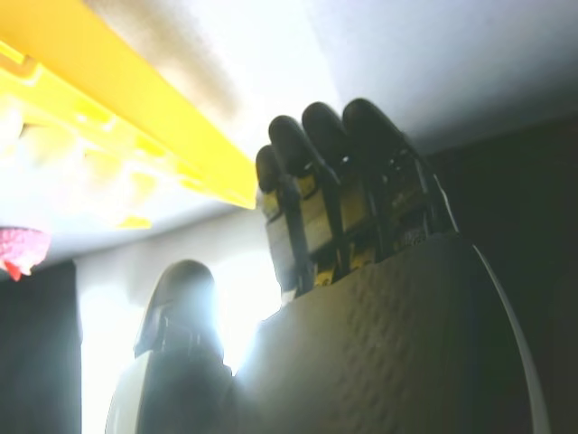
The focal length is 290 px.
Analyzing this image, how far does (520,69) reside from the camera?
0.242m

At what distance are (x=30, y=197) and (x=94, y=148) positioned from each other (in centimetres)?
16.2

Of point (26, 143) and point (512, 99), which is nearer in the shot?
point (26, 143)

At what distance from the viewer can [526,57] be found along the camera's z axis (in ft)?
0.754

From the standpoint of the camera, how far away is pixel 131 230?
43.2 centimetres

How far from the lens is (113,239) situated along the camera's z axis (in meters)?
0.451

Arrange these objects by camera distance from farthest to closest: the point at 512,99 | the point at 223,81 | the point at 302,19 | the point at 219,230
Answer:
the point at 219,230 → the point at 512,99 → the point at 223,81 → the point at 302,19

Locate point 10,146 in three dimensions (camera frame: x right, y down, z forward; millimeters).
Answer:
(-181, -48, 174)

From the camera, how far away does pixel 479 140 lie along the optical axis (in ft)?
1.167

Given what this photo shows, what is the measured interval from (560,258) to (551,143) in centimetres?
13.0

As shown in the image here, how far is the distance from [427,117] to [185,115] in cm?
22.6

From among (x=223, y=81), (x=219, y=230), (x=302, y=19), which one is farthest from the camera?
(x=219, y=230)

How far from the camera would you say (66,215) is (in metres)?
0.354

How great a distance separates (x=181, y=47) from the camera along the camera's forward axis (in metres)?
0.175

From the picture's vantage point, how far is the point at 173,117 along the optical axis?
6.60 inches

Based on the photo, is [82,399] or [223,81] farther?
[82,399]

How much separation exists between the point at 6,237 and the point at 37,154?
0.906ft

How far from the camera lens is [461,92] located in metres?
0.260

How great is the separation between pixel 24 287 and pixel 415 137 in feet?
2.310

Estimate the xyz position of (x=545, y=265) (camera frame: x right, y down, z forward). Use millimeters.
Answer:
(258, 44, 314)

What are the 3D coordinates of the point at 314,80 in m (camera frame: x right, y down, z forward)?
(0.006, -0.108, 0.218)

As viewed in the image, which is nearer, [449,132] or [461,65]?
[461,65]

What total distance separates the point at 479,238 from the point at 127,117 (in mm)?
356
